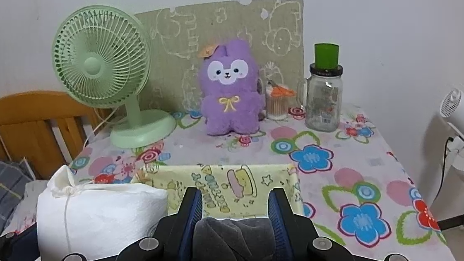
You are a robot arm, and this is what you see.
In top-left-origin pixel coordinates, would checking whether the y of the green desk fan exceeds the y of the purple plush toy return true?
No.
Suppose the robot spins its wrist half a turn around the camera's viewing axis. Would the green desk fan then appear left or right of the purple plush toy?
Right.
If a divider is placed between the green desk fan and the purple plush toy, on which side of it in the image does the purple plush toy end up, left or right?
Right.
